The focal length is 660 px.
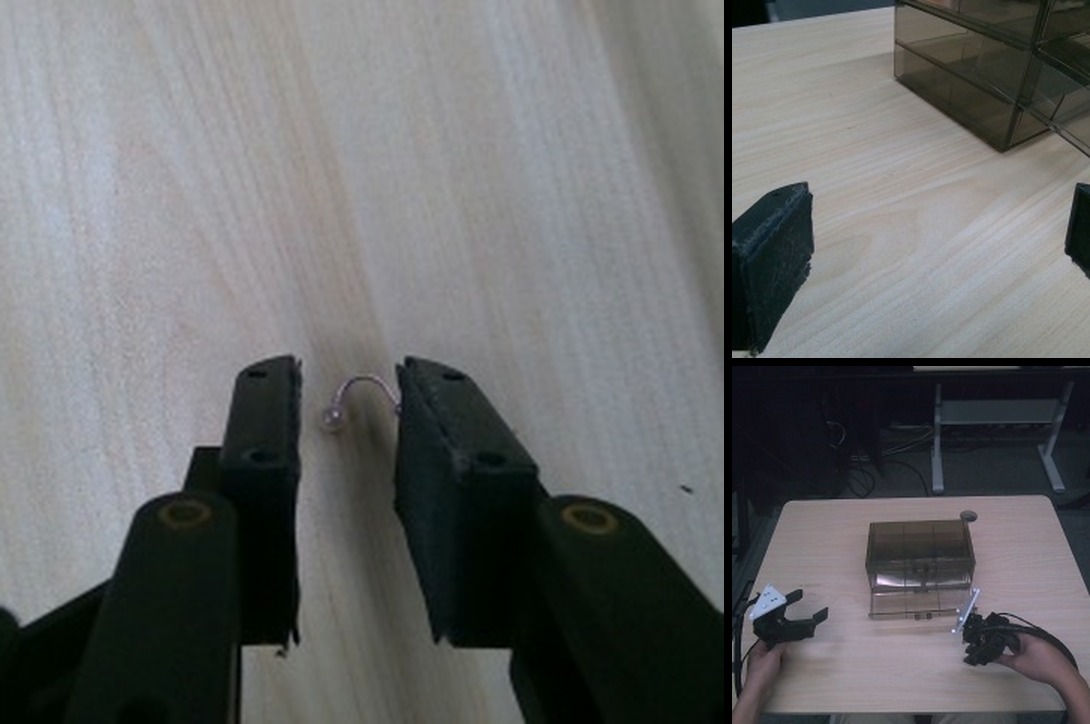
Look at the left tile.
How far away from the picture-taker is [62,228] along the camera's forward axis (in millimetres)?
122

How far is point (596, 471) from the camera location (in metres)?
0.125

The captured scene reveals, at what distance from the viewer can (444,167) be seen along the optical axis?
124mm

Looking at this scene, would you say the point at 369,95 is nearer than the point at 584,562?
No

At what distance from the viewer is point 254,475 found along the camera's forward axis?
7.2cm

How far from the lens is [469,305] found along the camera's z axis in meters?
0.124

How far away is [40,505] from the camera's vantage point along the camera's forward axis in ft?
0.403

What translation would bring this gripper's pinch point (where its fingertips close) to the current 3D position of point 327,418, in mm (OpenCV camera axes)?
(-2, 4, 11)

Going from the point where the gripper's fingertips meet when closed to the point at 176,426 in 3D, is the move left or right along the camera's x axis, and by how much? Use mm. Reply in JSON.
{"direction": "left", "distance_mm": 31}

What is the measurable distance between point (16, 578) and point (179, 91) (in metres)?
0.101

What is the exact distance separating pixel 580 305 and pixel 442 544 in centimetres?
6.4

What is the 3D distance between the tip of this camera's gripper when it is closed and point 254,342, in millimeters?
21

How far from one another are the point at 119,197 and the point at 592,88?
0.295 feet

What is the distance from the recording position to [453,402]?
3.33 inches

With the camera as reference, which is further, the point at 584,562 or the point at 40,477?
the point at 40,477

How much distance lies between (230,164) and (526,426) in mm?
74

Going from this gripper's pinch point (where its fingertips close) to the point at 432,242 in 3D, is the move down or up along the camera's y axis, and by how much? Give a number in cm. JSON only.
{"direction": "up", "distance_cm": 2.8}

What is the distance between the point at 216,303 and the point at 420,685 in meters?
0.082

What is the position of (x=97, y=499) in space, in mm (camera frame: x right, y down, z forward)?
(-52, 27, 123)

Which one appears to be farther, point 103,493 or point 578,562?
point 103,493

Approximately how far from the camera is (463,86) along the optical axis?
12.3 cm

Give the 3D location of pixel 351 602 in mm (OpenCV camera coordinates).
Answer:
(-2, 45, 125)

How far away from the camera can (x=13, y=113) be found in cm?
12.1

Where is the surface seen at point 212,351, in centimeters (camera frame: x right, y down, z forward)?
(-2.9, -0.2, 12.3)
